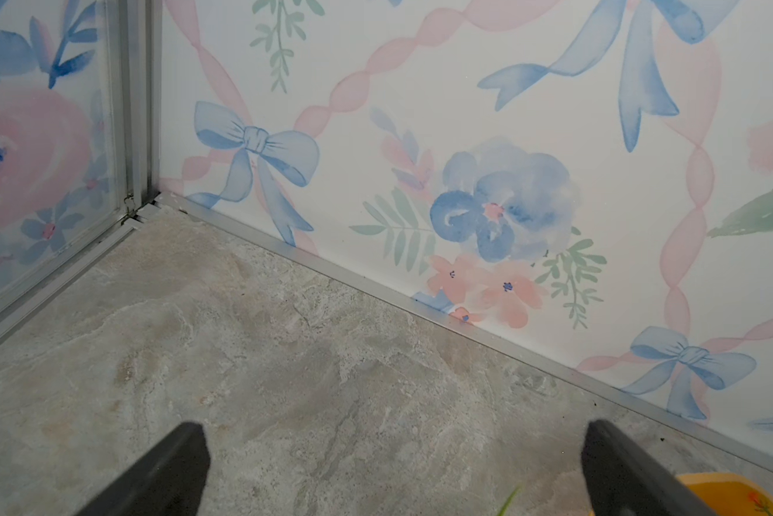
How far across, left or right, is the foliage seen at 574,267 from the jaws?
20 centimetres to the right.
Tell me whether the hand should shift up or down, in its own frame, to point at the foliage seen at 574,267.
Down.
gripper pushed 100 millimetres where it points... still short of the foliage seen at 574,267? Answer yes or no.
Yes.
